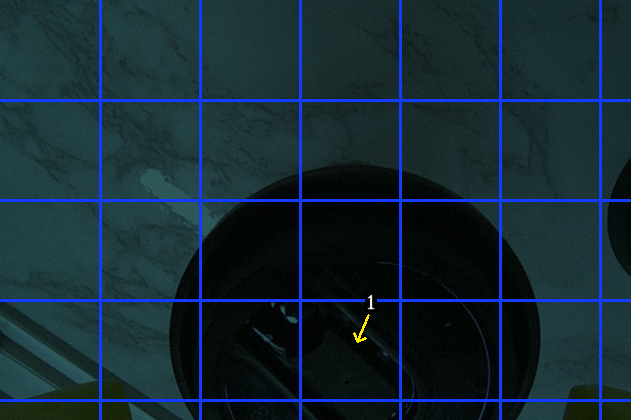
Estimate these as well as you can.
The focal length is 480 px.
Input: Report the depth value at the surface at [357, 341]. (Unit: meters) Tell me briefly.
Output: Approximately 0.099 m.
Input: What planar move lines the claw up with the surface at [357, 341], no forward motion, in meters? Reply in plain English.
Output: 0.002 m to the right and 0.008 m up to line up with the surface at [357, 341].
